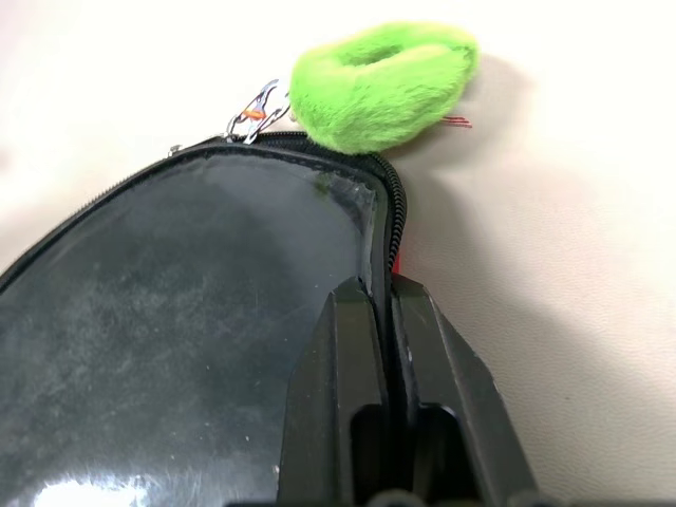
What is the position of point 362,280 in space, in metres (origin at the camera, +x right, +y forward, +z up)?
(0.007, 0.091, -0.006)

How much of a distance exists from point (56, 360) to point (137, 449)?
0.049 m

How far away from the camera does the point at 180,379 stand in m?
0.107

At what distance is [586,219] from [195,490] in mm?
115

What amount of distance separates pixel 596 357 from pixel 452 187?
0.059 meters

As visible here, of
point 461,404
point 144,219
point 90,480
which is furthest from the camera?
point 144,219

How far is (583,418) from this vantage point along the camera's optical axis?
84 mm

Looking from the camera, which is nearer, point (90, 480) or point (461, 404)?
point (461, 404)

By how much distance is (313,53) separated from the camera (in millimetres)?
125

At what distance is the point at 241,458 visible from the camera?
8.9 centimetres

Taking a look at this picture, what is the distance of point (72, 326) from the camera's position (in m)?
0.133

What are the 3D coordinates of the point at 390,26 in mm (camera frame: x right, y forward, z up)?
(19, 134, 74)

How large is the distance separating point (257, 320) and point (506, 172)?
0.272ft

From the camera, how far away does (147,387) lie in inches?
4.32

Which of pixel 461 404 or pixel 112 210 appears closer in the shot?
pixel 461 404

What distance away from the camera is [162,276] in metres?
0.129

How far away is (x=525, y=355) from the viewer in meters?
0.093

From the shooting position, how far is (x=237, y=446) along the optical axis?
0.299 ft

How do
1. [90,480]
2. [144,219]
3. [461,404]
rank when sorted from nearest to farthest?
[461,404]
[90,480]
[144,219]

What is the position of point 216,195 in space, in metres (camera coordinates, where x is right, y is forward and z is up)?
(-0.039, 0.140, 0.019)

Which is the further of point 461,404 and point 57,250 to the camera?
point 57,250

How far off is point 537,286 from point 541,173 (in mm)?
37

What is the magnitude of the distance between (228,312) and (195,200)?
0.165ft
